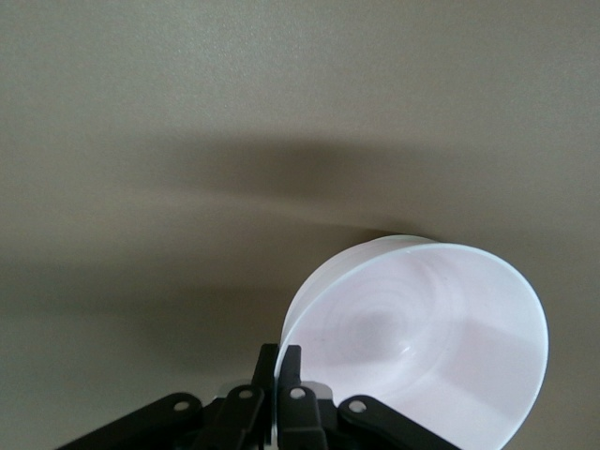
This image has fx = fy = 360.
Say the depth of the surface at <152, 388>. (in m) approx. 0.251 meters
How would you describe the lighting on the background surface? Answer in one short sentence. The lighting is dim, with soft dark shadows across the surface.
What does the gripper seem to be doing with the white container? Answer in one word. Gripping
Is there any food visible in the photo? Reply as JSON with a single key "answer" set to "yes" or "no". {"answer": "no"}
